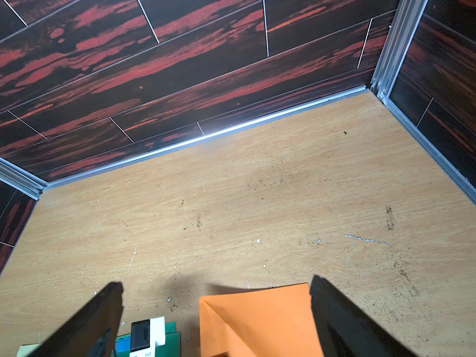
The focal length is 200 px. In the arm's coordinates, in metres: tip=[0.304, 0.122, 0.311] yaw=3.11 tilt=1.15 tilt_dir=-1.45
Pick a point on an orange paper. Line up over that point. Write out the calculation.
Orange paper: pixel (261, 324)
Spot straight below the gripper: (270, 329)
Gap right in the image ≈ -0.014 m
Gap up in the image ≈ 0.007 m
Image right, in the arm's axes = (cos(yaw), sin(yaw)) = (cos(3.11), sin(3.11)) = (-1.000, 0.032)
Image up, in the arm's axes = (-sin(yaw), cos(yaw)) = (-0.032, -1.000)
Move = gap right × image right + gap up × image up = -0.014 × (-1.000, 0.032) + 0.007 × (-0.032, -1.000) = (0.014, -0.007) m
New position = tip + move = (0.304, 0.122) + (0.014, -0.007) = (0.318, 0.115) m
Distance to move = √(0.014² + (-0.007)²) = 0.016 m
Already lined up (within 0.02 m)? 0.016 < 0.02, so yes
